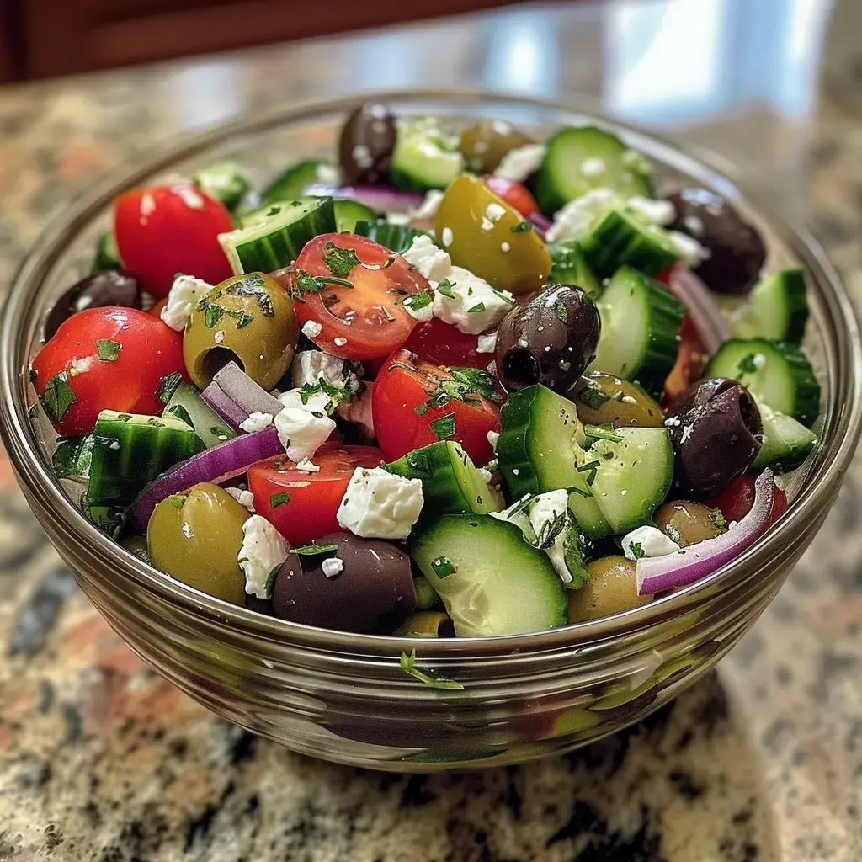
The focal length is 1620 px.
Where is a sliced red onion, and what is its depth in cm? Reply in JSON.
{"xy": [206, 470], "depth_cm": 31.5}
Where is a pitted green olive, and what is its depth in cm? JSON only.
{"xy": [200, 540], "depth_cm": 30.1}
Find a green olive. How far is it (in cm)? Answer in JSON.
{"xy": [491, 238], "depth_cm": 34.0}
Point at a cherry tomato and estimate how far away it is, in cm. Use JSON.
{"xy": [105, 366], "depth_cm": 32.5}
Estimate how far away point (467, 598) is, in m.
0.300
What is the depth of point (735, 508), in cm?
32.7
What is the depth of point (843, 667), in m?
0.383
